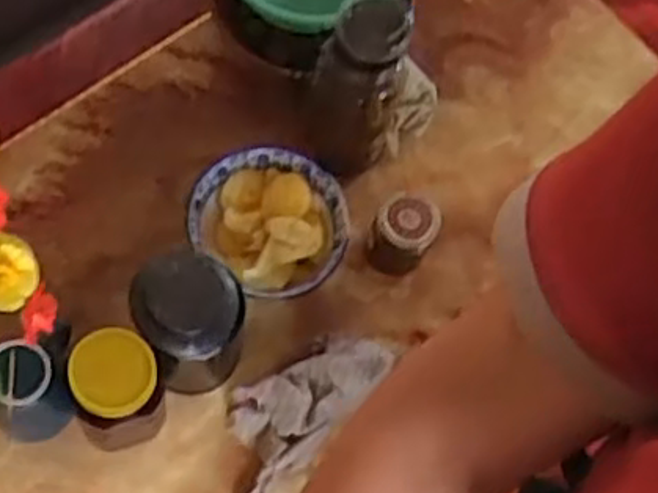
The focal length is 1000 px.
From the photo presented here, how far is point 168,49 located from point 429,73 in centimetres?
29.1

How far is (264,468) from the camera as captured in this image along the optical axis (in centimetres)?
93.2

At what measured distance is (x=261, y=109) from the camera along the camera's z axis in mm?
1079

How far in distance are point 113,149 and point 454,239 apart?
0.375m

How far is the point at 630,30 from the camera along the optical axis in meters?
1.209

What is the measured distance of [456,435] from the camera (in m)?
0.434

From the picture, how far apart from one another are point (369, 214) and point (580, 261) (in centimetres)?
75.5

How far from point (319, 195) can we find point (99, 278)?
23.4cm

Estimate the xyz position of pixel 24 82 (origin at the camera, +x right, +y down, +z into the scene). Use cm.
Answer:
(-33.4, -18.0, 108.2)

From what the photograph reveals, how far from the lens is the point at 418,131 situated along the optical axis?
1.101m

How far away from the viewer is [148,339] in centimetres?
84.3

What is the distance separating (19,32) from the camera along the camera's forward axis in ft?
5.160

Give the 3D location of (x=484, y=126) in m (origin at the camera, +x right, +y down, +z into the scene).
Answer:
(0.163, -0.127, 1.128)

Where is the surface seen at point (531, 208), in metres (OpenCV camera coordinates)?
(0.067, -0.012, 0.353)

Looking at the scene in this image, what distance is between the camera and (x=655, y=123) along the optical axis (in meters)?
0.306

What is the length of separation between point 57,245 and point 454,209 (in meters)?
0.422

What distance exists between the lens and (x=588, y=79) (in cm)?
117.7

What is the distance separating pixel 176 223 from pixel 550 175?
757 millimetres
